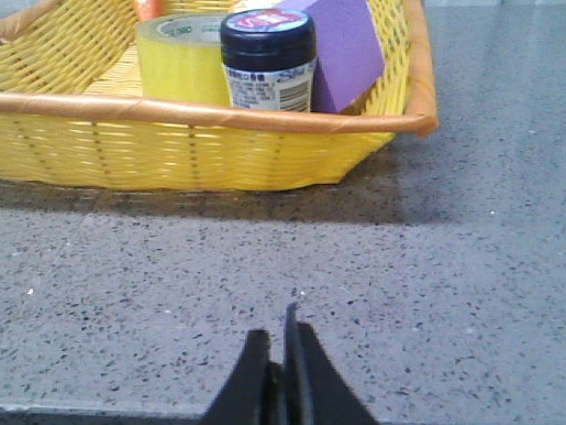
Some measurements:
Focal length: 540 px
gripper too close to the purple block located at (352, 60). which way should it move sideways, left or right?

Left.

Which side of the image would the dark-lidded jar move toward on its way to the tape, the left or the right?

Left.

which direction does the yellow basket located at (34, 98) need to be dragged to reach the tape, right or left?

Right.

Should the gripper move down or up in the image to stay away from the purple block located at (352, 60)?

Down.

